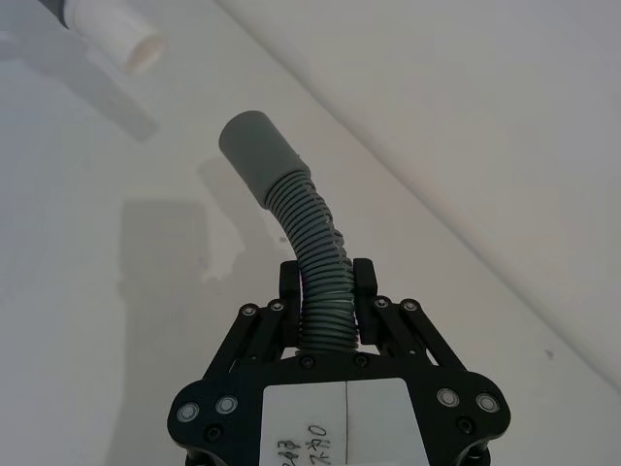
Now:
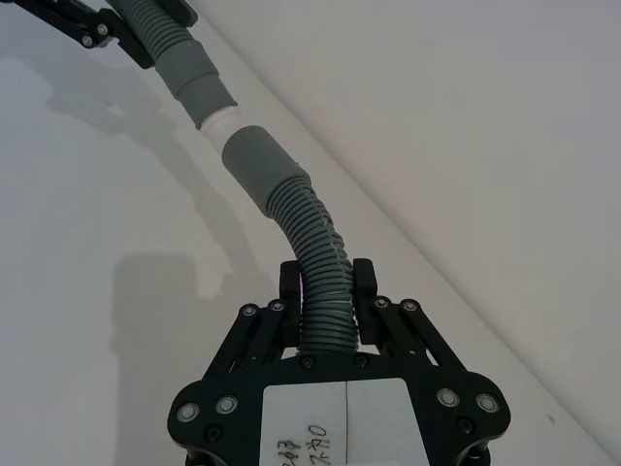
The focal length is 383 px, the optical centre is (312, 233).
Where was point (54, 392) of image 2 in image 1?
out of view
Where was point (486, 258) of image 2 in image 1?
[476, 178]
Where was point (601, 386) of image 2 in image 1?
[603, 311]
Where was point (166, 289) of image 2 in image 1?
[77, 254]
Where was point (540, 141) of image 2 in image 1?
[546, 19]
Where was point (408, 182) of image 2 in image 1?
[380, 93]
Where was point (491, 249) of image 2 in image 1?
[482, 166]
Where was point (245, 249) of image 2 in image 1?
[182, 193]
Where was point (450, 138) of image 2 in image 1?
[429, 29]
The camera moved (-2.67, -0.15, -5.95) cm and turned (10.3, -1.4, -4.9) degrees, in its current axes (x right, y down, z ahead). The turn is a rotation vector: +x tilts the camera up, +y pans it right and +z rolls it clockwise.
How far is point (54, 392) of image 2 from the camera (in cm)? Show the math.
Match in image 1: out of view, so can't triangulate
Depth by eye ≈ 21.8 cm
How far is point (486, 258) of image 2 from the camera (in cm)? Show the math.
Match in image 1: (476, 178)
Lens distortion: small
Corrected for the turn = (476, 178) rotated by (-10.3, 1.4, 4.9) degrees = (487, 262)
Disparity in y = 262 - 258 = 4 px, too small to triangulate
Depth by eye ≈ 39.0 cm
